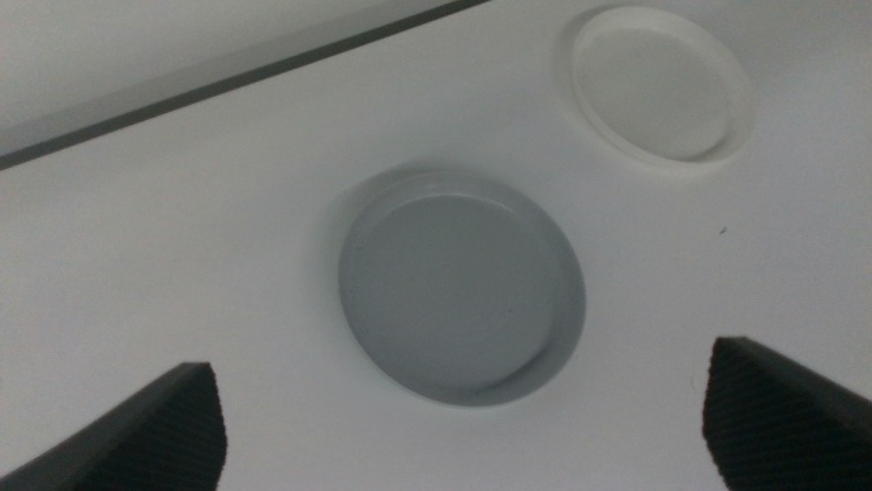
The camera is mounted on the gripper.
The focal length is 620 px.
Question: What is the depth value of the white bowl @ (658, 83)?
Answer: About 60.6 centimeters.

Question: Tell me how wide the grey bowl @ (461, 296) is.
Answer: About 18.8 centimeters.

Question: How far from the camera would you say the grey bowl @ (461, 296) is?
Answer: About 45.6 centimeters.

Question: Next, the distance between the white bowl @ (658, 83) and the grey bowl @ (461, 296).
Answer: About 31.7 centimeters.

